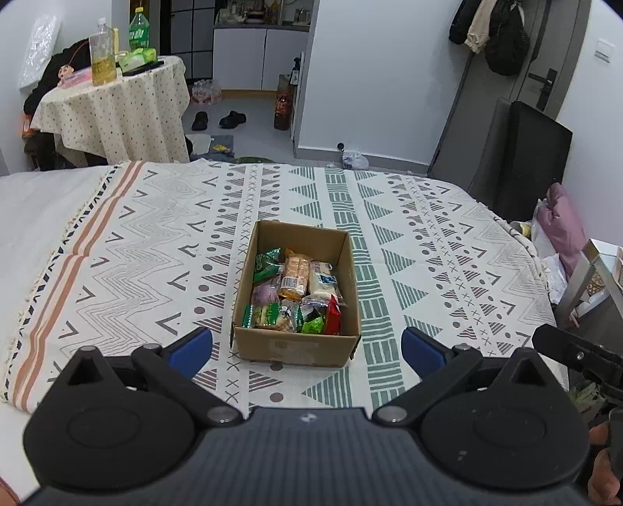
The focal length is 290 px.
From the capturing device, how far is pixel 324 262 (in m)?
0.507

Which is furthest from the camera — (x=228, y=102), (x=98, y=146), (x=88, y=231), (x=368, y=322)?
(x=228, y=102)

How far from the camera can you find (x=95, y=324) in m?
0.383

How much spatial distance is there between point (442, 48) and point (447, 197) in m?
1.158

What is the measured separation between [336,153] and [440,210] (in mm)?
1119

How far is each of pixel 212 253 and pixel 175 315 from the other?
14.6cm

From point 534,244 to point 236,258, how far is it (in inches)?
31.25

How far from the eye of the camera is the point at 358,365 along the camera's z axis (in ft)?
1.348

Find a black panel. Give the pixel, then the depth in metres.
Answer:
[534,164], 0.706 metres

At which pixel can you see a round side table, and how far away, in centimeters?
(116,101), 63.7 centimeters

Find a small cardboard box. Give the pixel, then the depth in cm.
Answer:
(295, 350), 35.0 cm

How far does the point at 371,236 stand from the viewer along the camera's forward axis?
622mm

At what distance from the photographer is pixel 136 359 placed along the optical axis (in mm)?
79

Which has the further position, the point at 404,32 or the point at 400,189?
the point at 404,32

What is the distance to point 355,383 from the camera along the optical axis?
38.9 centimetres

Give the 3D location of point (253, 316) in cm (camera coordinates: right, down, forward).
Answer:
(-7.4, 7.8, 39.3)

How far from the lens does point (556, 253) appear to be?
2.034 ft

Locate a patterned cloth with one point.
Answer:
(409, 241)

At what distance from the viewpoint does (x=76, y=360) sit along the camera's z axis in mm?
67

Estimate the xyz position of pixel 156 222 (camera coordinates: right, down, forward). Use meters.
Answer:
(-0.331, -0.082, 0.574)

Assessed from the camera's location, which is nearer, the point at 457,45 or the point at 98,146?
the point at 98,146
